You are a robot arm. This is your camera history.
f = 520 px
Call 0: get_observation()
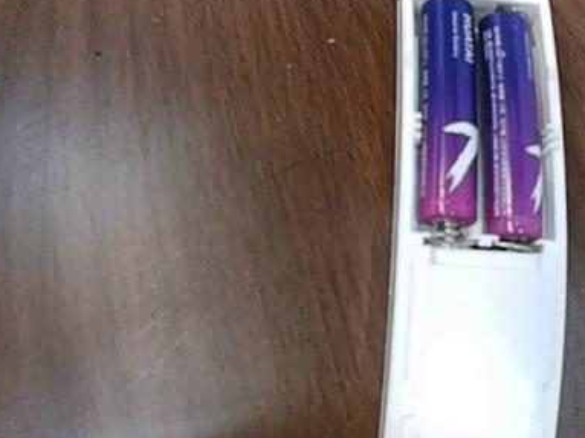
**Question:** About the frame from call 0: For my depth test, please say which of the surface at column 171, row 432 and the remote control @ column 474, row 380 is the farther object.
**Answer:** The surface at column 171, row 432, it's more distant.

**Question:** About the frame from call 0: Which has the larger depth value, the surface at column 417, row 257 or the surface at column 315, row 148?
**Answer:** The surface at column 315, row 148 lies farther out.

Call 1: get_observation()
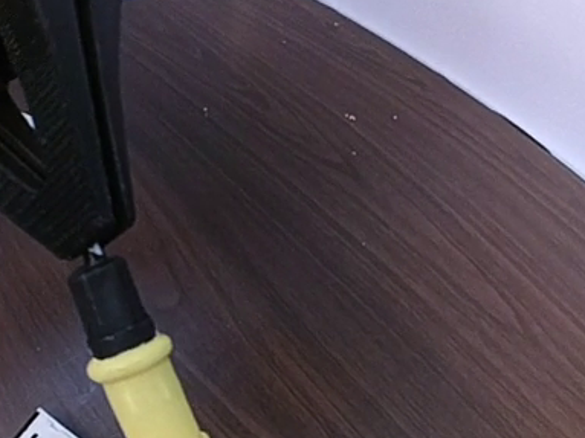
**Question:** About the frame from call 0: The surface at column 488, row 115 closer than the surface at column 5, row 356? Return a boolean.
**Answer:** true

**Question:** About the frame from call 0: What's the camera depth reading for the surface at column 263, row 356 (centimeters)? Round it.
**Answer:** Estimated at 10 cm.

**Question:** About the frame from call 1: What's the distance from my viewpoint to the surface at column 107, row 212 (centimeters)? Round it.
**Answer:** Roughly 10 cm from the viewpoint.

